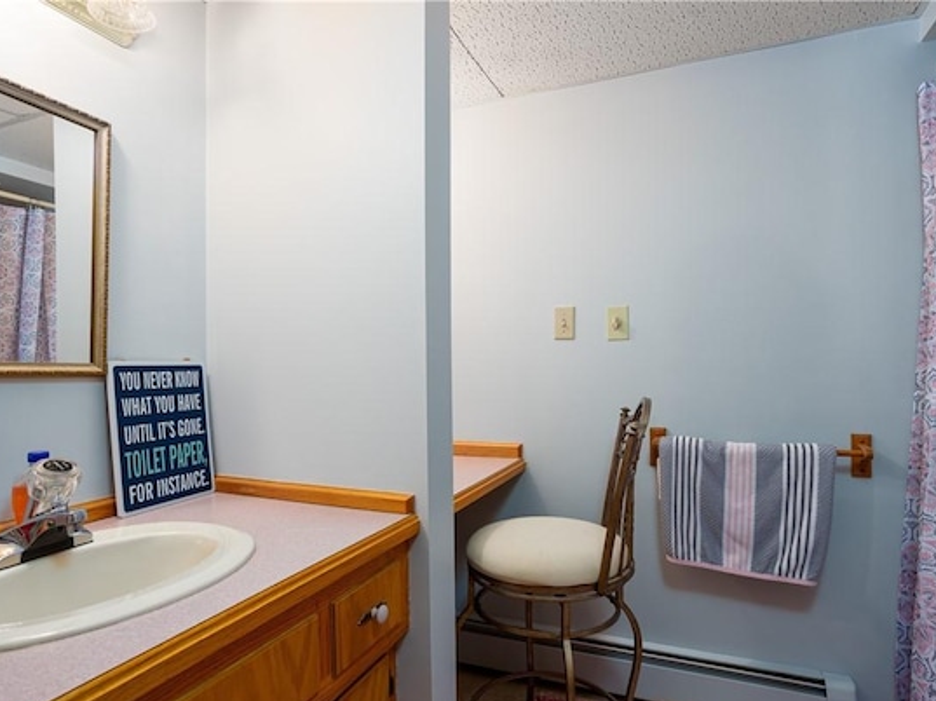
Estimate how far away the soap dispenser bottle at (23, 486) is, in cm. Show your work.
Opposite edges: (42, 449), (14, 521)
Real size ≈ 13.0 cm
Size in the image = √((42 - 14)² + (521 - 449)²) = 77 px
Focal length ≈ 520 px
Depth = focal length × real size / size in the image = 520 × 13.0 / 77 = 87.8 cm
